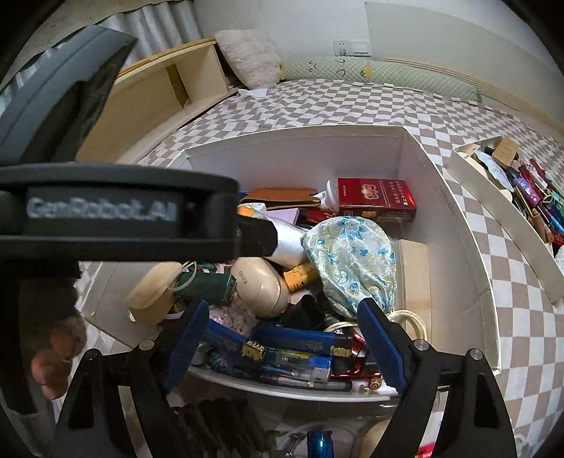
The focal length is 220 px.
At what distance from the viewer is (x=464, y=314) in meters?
0.10

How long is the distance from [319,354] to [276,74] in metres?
1.01

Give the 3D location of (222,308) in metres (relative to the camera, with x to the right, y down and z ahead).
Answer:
(-0.055, 0.059, 0.185)

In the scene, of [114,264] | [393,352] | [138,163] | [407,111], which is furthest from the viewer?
[138,163]

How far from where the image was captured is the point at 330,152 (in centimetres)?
25.4

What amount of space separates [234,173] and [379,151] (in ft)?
0.67

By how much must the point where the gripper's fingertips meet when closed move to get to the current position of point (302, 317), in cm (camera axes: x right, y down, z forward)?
(1.4, 2.3, 3.7)

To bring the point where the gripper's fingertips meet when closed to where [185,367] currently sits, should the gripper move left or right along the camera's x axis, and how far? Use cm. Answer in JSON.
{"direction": "left", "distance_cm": 4.2}

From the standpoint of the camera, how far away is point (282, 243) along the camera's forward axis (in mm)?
210

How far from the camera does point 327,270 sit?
165 mm

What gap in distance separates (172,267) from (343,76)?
917 millimetres

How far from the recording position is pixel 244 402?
5.54 inches

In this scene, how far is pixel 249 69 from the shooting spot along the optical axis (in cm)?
64.7

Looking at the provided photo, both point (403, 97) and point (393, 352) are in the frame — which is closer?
point (393, 352)

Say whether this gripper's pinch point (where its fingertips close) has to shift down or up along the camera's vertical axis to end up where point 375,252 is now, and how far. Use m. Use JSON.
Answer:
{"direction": "up", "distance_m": 0.028}

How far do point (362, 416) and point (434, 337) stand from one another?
0.291 feet

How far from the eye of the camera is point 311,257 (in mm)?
175

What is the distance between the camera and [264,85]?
0.72 meters

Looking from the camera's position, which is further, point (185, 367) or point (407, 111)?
point (407, 111)

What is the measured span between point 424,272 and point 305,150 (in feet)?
0.65

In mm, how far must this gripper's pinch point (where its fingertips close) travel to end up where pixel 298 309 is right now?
46

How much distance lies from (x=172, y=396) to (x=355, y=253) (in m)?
0.24

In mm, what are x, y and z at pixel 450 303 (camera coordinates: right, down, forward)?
(127, 46, 125)

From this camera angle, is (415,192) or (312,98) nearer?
(415,192)

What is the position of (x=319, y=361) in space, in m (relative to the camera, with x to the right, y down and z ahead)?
(0.027, 0.091, 0.148)

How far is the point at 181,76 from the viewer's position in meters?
0.71

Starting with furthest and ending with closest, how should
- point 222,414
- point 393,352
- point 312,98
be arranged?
1. point 312,98
2. point 222,414
3. point 393,352
